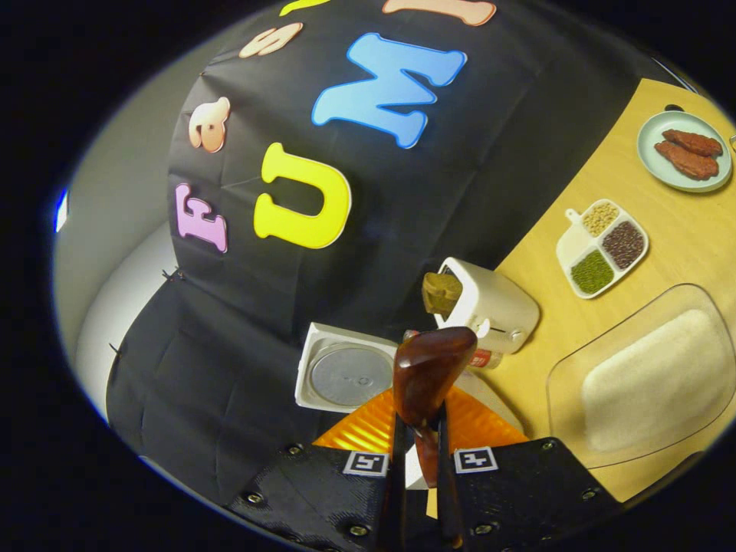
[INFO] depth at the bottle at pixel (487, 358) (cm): 44
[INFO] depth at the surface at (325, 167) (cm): 56
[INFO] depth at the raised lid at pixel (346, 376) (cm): 47
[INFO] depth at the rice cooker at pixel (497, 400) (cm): 34
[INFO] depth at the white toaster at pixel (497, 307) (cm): 35
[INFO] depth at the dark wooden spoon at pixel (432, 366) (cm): 8
